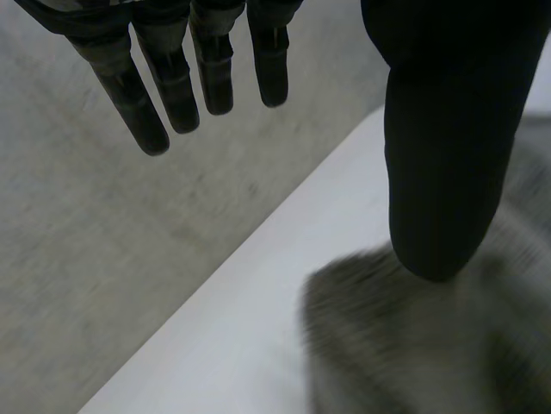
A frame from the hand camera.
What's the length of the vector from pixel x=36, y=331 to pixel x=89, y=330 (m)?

0.080

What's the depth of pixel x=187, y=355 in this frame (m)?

0.487

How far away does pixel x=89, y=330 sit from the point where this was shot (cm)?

60.3

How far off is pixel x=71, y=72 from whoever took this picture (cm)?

61.6

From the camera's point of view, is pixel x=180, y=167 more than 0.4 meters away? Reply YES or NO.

YES.

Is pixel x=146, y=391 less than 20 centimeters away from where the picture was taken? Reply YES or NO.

NO.

